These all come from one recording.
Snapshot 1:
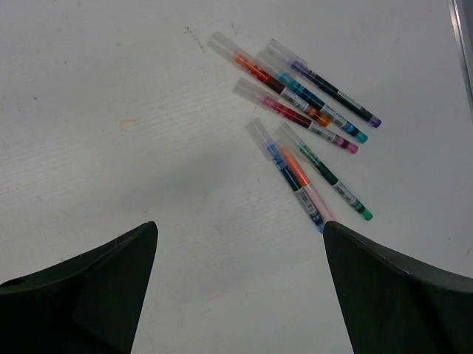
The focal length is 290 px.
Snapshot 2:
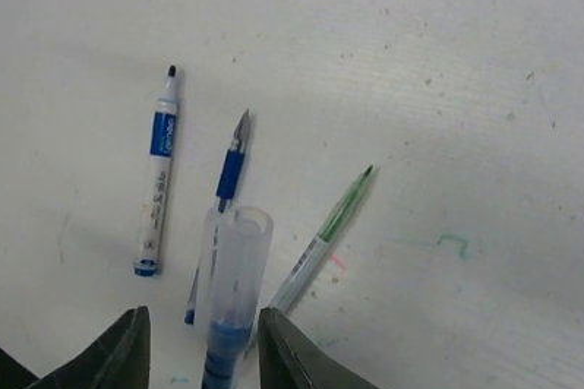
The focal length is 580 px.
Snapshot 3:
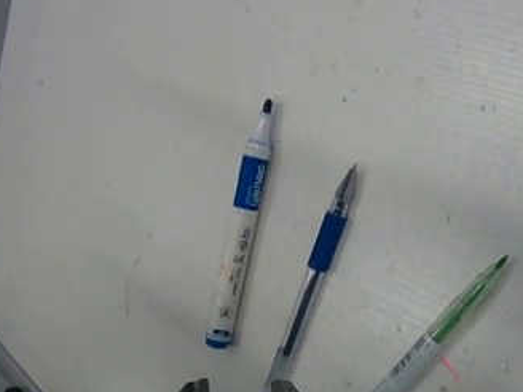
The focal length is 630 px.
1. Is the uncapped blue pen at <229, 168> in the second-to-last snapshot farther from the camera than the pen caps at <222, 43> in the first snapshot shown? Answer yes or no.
Yes
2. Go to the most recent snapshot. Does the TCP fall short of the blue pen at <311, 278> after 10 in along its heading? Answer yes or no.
No
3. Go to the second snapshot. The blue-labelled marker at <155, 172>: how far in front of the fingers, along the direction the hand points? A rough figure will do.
Around 7 in
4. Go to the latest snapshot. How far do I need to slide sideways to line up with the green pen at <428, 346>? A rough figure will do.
3 in right
